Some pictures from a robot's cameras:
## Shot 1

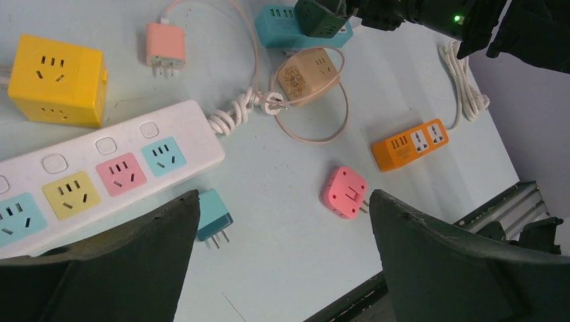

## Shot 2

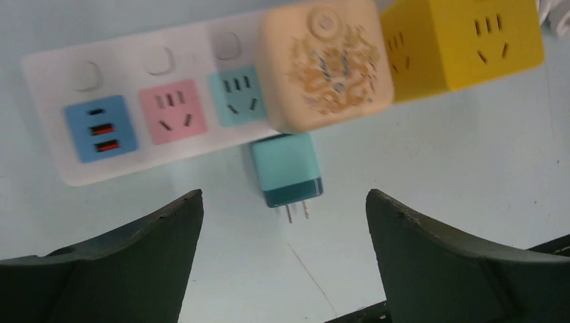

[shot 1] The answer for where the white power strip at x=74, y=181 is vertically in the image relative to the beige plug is down.
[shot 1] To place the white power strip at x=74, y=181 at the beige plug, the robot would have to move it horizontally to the right in the image.
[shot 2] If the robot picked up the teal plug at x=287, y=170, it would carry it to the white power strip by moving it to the left in the frame.
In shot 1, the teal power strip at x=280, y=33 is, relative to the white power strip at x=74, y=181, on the right.
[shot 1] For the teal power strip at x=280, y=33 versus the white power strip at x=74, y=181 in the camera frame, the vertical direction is up.
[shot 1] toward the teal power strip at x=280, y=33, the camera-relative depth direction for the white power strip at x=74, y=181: farther
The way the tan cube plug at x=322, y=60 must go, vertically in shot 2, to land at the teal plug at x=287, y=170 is down.
